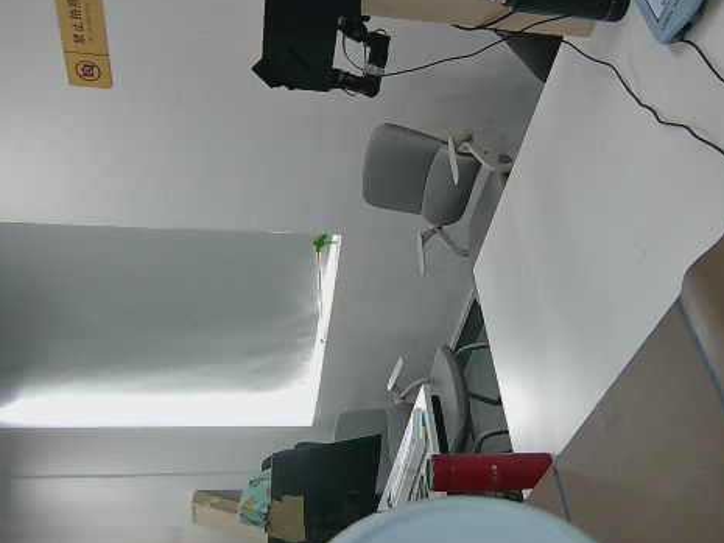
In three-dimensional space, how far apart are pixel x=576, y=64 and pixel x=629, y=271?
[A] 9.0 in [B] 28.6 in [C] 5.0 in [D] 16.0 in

D

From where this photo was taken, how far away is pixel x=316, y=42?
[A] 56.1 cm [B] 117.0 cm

B

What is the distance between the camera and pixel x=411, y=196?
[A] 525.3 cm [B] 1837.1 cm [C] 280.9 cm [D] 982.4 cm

C

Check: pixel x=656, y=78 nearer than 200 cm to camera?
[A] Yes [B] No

A

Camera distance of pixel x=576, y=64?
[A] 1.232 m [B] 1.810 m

A

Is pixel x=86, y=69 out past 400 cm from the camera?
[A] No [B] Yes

A

